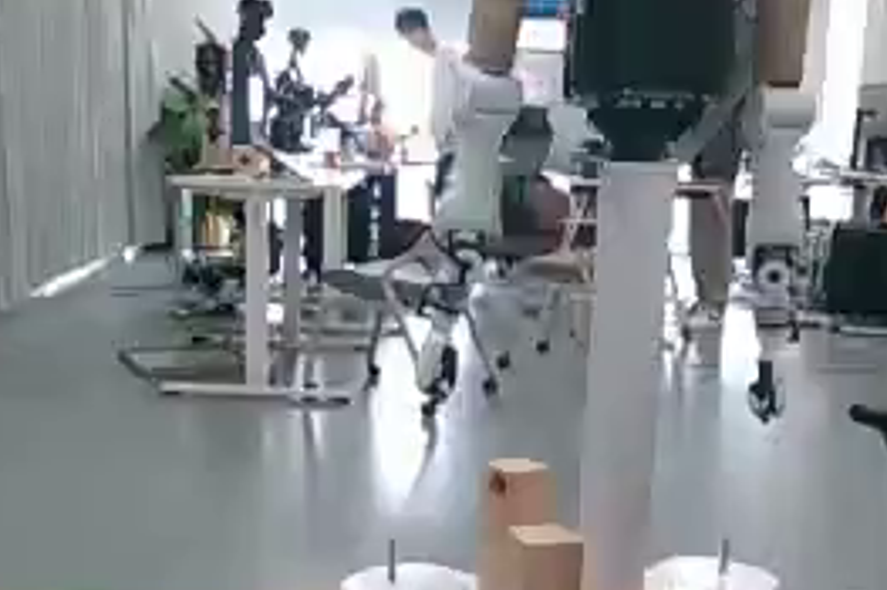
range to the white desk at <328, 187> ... 4487 millimetres.
